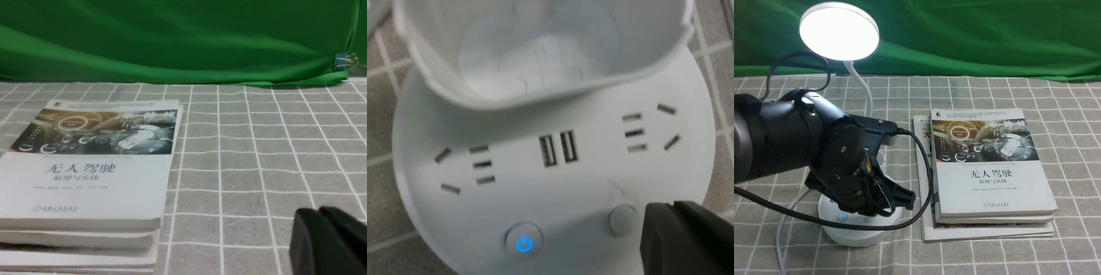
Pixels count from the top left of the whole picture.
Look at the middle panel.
Question: From where the camera stands, is the point at column 711, row 206 or the small blue power symbol at column 524, row 244 closer? Answer in a sentence.
Answer: The point at column 711, row 206 and the small blue power symbol at column 524, row 244 differ in depth, and the closer of them is the small blue power symbol at column 524, row 244.

Question: what is distance of the point at column 518, row 253 to the camera
[cm] Answer in a sentence.
Answer: Measured from the camera, the point at column 518, row 253 is 13.8 centimetres away.

Question: Quick one: depth of the point at column 470, row 85, in cm? Answer in a sentence.
Answer: The point at column 470, row 85 is at a depth of 13.4 centimetres.

Question: How much distance lies between the point at column 488, row 21 and the small blue power symbol at column 524, row 244, point to point, in cm? Answer in a sentence.
Answer: The real-world distance between the point at column 488, row 21 and the small blue power symbol at column 524, row 244 is approximately 8.9 centimetres.

